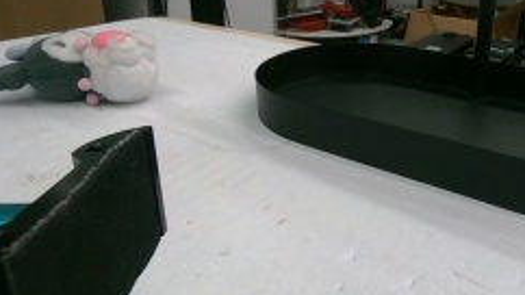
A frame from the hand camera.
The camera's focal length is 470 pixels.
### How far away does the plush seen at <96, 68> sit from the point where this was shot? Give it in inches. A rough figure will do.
14 in.

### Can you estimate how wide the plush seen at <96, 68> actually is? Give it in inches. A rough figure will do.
2 in.

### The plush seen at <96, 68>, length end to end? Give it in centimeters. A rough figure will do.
12 cm.

